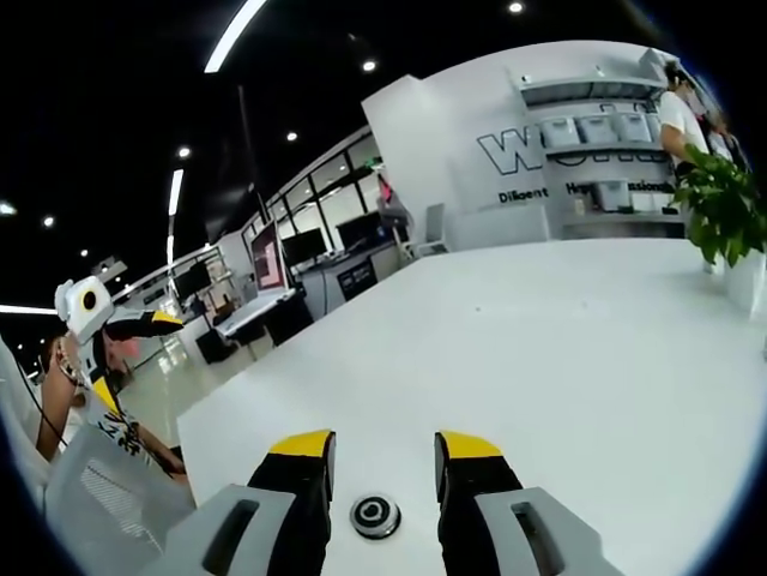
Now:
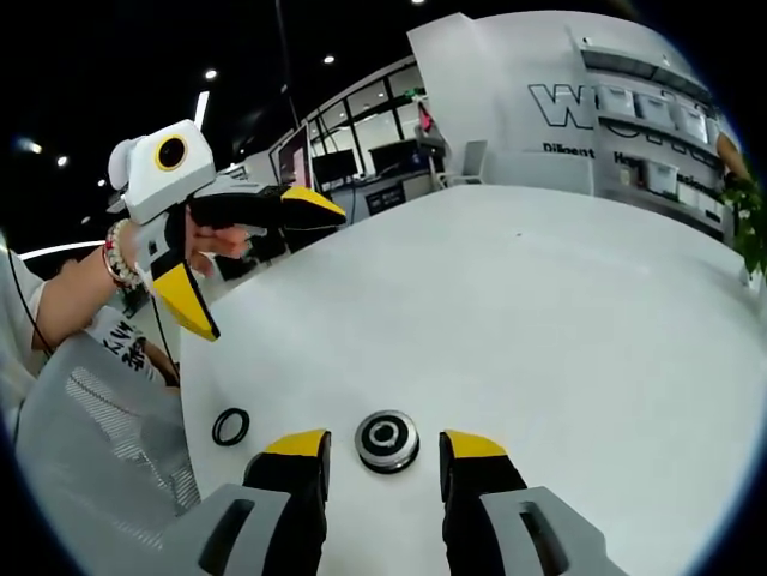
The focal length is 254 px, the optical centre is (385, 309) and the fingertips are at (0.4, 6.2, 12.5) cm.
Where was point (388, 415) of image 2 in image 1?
[374, 497]
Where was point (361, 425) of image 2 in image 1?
[353, 506]
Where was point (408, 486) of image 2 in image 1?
[395, 545]
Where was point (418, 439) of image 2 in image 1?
[399, 511]
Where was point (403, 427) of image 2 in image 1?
[386, 506]
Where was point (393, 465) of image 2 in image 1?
[382, 532]
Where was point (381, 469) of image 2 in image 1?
[372, 536]
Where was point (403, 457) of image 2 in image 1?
[390, 525]
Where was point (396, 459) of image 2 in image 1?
[383, 527]
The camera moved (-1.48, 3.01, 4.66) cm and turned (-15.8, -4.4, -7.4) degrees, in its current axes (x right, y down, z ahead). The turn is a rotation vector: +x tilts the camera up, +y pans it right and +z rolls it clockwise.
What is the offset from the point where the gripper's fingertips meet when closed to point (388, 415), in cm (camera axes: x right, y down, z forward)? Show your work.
In image 1: (374, 497)
Lens distortion: too large to triangulate
Depth ≈ 16.2 cm
Right of the camera ≈ 0.2 cm
Down from the camera ≈ 7.2 cm
Offset = (right, down, depth) − fingertips = (0.2, 7.2, 16.2) − (0.4, 6.2, 12.5) = (-0.2, 1.0, 3.7) cm
Between the fingers? no
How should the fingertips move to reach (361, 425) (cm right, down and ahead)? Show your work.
In image 1: (353, 506)
Lens distortion: too large to triangulate
Depth ≈ 16.2 cm
Right of the camera ≈ -1.7 cm
Down from the camera ≈ 8.0 cm
Offset = (right, down, depth) − fingertips = (-1.7, 8.0, 16.2) − (0.4, 6.2, 12.5) = (-2.1, 1.8, 3.7) cm
Between the fingers? no
